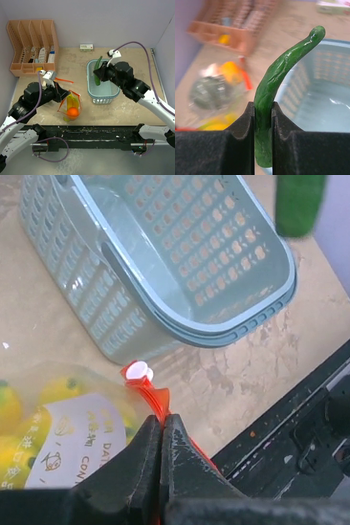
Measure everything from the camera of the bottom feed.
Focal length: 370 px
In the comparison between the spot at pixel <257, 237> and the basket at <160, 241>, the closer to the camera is the spot at pixel <257, 237>.
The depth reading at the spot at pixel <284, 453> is 0.521 m.
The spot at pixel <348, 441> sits 0.580 m from the camera.
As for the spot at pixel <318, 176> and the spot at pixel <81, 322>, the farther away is the spot at pixel <81, 322>.
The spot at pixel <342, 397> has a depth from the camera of 0.561 m.
